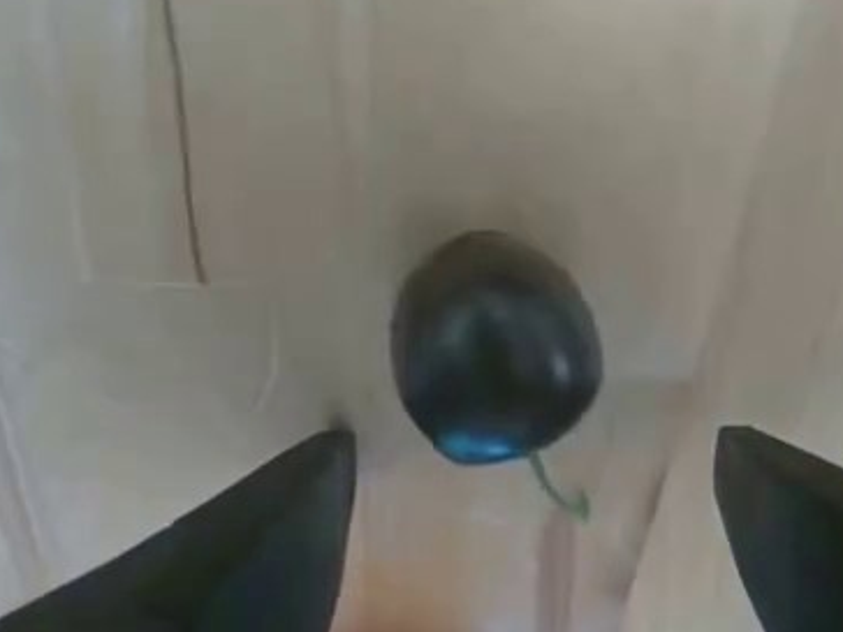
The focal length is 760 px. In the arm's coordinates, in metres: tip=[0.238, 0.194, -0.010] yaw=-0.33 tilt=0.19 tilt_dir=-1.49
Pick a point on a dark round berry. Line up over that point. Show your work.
Dark round berry: pixel (499, 353)
Going straight down, the gripper lands at: (534, 454)
Gap right in the picture: about -0.008 m
Gap up in the picture: about 0.027 m
Picture right, in the arm's axes = (cos(yaw), sin(yaw)) = (cos(-0.33), sin(-0.33)) = (0.946, -0.324)
Picture up, in the arm's axes = (-sin(yaw), cos(yaw)) = (0.324, 0.946)
Move = gap right * picture right + gap up * picture up = -0.008 * (0.946, -0.324) + 0.027 * (0.324, 0.946) = (0.001, 0.028) m
Target = tip + move = (0.238, 0.194) + (0.001, 0.028) = (0.239, 0.222) m
Length of the move = sqrt(0.001^2 + 0.028^2) = 0.028 m
Lined up to begin with (within 0.02 m)? 0.028 >= 0.02, so no
